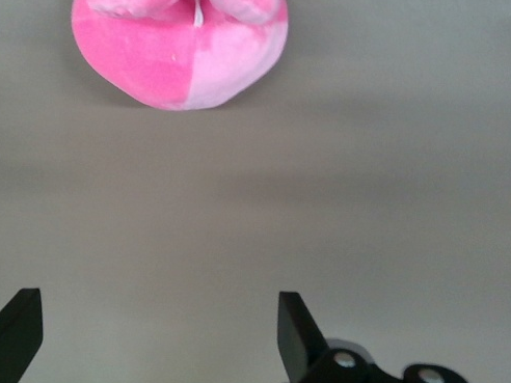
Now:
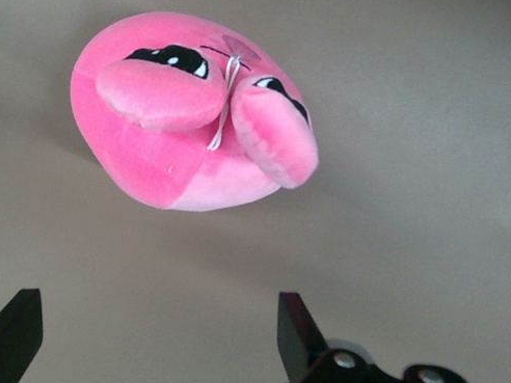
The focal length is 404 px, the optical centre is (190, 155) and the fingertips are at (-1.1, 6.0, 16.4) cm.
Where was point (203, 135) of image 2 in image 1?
[187, 16]
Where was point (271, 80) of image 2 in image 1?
out of view
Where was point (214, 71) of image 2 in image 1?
out of view
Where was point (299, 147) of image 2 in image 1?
out of view
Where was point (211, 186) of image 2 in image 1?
[212, 59]
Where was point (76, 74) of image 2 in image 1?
[75, 22]
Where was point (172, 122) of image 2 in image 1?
out of view
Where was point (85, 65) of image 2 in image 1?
[79, 11]
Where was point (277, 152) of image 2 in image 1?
out of view
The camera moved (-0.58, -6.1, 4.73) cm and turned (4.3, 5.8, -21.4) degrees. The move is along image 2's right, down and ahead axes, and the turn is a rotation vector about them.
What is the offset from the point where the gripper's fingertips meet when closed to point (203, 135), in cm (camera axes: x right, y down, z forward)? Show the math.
In image 1: (187, 16)
Lens distortion: small
With the camera's turn undone = (187, 16) rotated by (-4.3, -5.8, 21.4) degrees = (192, 49)
Parallax in y = 49 - 135 = -86 px
Pixels from centre = 49 - 155 = -106 px
Depth = (focal length * move down - pixels from centre * move ahead) / parallax = (404 * (-6.1) - (-106) * 4.73) / (-86) = (-2464.4 - (-501.38)) / (-86) = -1963.02 / (-86) = 22.8 cm
Right of the camera = (x - centre x) * depth / focal length = (203 - 190) * 22.8 / 404 = 0.7 cm
Down from the camera = (y - centre y) * depth / focal length = (135 - 155) * 22.8 / 404 = -1.1 cm
From the fingertips = (right, down, depth) - fingertips = (0.7, -1.1, 22.8) - (-1.1, 6.0, 16.4) = (1.8, -7.1, 6.4) cm
Between the fingers? no
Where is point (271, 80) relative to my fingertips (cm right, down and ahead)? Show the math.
In image 1: out of view, so can't triangulate
Depth ≈ 20.5 cm
Right of the camera = (x - centre x) * depth / focal length = (271 - 190) * 20.5 / 404 = 4.1 cm
Down from the camera = (y - centre y) * depth / focal length = (80 - 155) * 20.5 / 404 = -3.8 cm
From the fingertips = (right, down, depth) - fingertips = (4.1, -3.8, 20.5) - (-1.1, 6.0, 16.4) = (5.2, -9.8, 4.1) cm
Between the fingers? no
